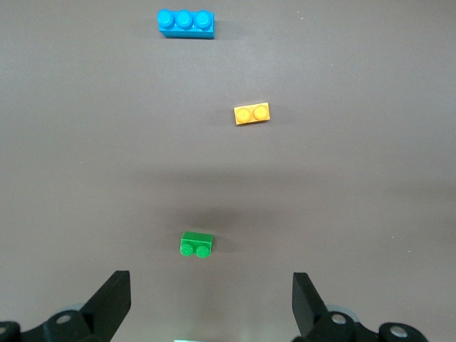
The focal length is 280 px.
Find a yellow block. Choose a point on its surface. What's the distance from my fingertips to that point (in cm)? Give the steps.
Where the fingertips would meet: at (212, 278), depth: about 16.4 cm
Yellow block: at (252, 113), depth: about 51.2 cm
Ahead = object depth - fingertip depth = 51.2 - 16.4 = 34.8 cm
Right of the fingertips: about 5.2 cm
Down from the fingertips: about -17.4 cm
Straight-line distance = sqrt(ahead^2 + right^2 + down^2) = sqrt(34.8^2 + 5.2^2 + (-17.4)^2) = 39.3 cm
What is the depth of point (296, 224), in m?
0.571
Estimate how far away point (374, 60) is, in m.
0.499
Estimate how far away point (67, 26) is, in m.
0.488
